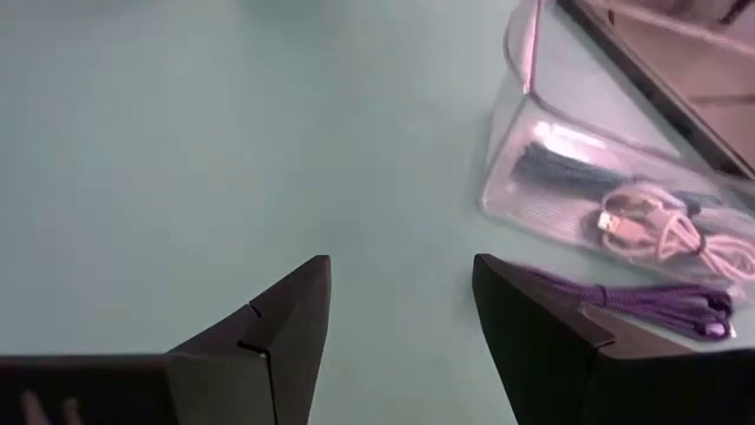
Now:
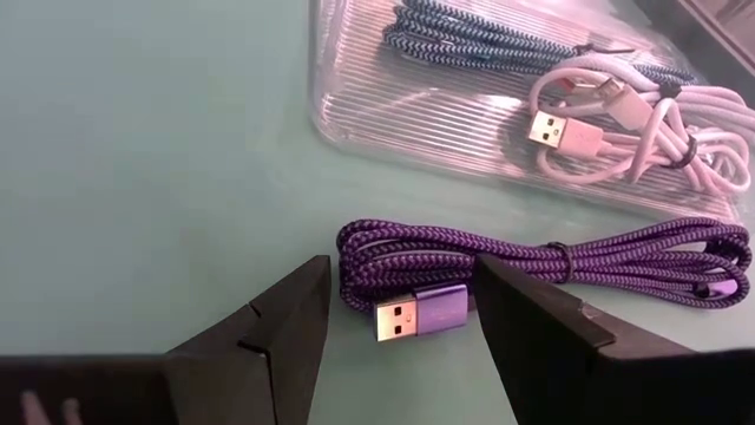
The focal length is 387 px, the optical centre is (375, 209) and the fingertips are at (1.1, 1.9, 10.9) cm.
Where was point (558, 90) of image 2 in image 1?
[619, 202]
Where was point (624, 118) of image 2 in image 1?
[655, 221]
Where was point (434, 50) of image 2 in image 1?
[545, 171]
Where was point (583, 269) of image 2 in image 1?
[616, 302]
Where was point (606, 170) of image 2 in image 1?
[644, 250]
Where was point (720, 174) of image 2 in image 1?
[734, 266]
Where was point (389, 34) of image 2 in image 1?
[520, 161]
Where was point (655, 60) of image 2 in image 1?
[699, 190]
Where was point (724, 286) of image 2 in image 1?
[716, 329]
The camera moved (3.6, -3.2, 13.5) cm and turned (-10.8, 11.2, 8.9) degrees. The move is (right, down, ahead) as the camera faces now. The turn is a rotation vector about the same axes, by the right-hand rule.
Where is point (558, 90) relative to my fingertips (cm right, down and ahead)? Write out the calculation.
In image 1: (619, 202)
Lens distortion: small
Corrected for the turn = (619, 202) rotated by (10.8, -11.2, -8.9) degrees = (520, 102)
Shift in x = 520 - 558 = -38 px
Pixels from centre = 520 - 375 = 145 px
Depth = (focal length · move right - pixels from centre · move ahead) / shift = (387 · 3.6 - 145 · 13.5) / (-38) = (1393.2 - 1957.5) / (-38) = -564.3 / (-38) = 14.8 cm
Right of the camera = (x - centre x) · depth / focal length = (558 - 375) · 14.8 / 387 = 7.0 cm
Down from the camera = (y - centre y) · depth / focal length = (90 - 209) · 14.8 / 387 = -4.6 cm
From the fingertips = (right, down, depth) - fingertips = (7.0, -4.6, 14.8) - (1.1, 1.9, 10.9) = (5.9, -6.5, 3.9) cm
Would closing now pinch that exact spot? no
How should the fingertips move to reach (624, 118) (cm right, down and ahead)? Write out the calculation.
In image 1: (655, 221)
Lens distortion: small
Corrected for the turn = (655, 221) rotated by (10.8, -11.2, -8.9) degrees = (551, 116)
Shift in x = 551 - 624 = -73 px
Pixels from centre = 551 - 375 = 176 px
Depth = (focal length · move right - pixels from centre · move ahead) / shift = (387 · 3.6 - 176 · 13.5) / (-73) = (1393.2 - 2376) / (-73) = -982.8 / (-73) = 13.5 cm
Right of the camera = (x - centre x) · depth / focal length = (624 - 375) · 13.5 / 387 = 8.7 cm
Down from the camera = (y - centre y) · depth / focal length = (118 - 209) · 13.5 / 387 = -3.2 cm
From the fingertips = (right, down, depth) - fingertips = (8.7, -3.2, 13.5) - (1.1, 1.9, 10.9) = (7.6, -5.1, 2.6) cm
Would closing now pinch that exact spot? no
